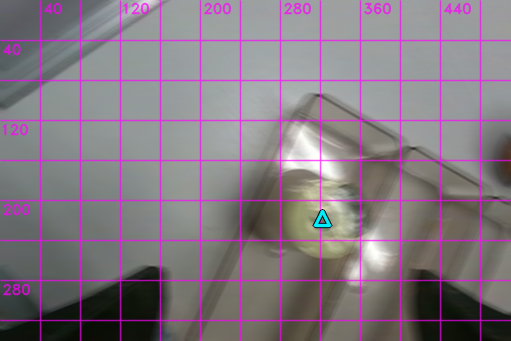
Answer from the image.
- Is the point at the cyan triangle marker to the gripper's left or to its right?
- Right.
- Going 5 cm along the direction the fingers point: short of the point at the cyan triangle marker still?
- Yep.
